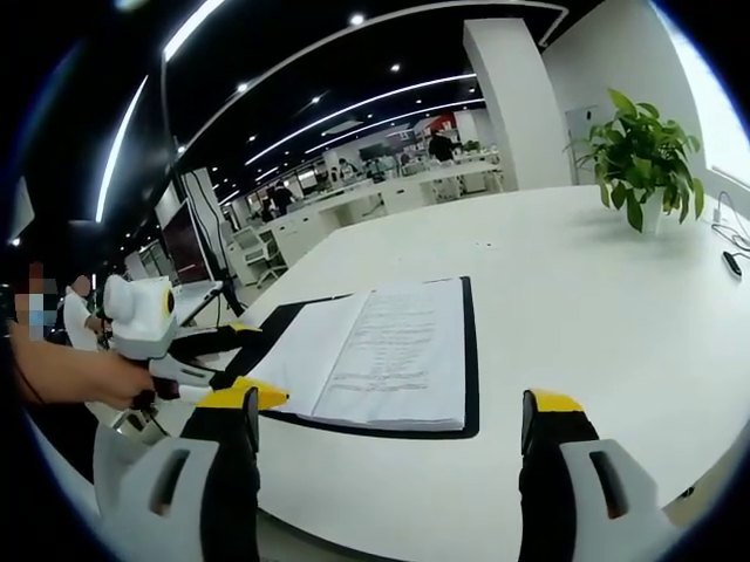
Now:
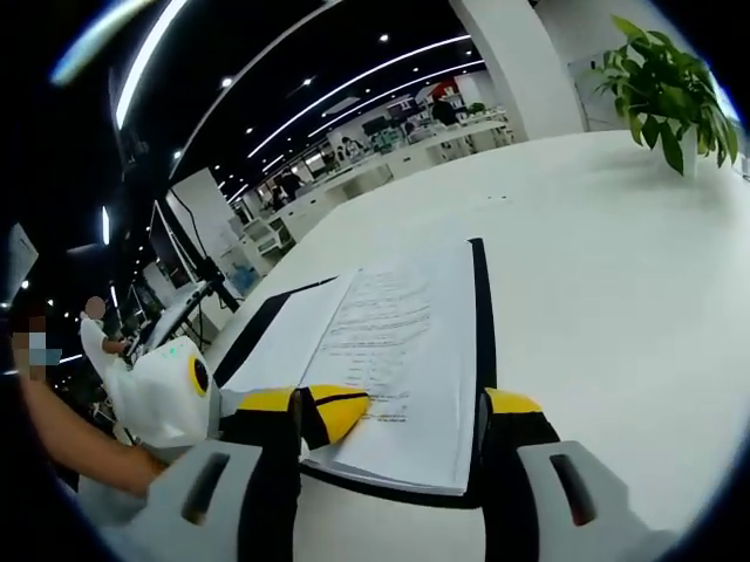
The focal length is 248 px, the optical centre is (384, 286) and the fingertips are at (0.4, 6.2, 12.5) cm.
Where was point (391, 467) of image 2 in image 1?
[411, 417]
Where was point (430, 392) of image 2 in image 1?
[434, 387]
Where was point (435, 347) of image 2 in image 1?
[437, 348]
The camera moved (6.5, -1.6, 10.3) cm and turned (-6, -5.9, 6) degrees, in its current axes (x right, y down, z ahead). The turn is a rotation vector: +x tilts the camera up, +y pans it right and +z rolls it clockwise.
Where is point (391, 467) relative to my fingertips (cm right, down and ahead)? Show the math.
In image 1: (411, 417)
Lens distortion: too large to triangulate
Depth by eye ≈ 13.3 cm
Right of the camera ≈ 0.5 cm
Down from the camera ≈ 12.1 cm
From the fingertips = (right, down, depth) - fingertips = (0.5, 12.1, 13.3) - (0.4, 6.2, 12.5) = (0.1, 5.9, 0.8) cm
If I closed now, would that point be between the fingertips? no
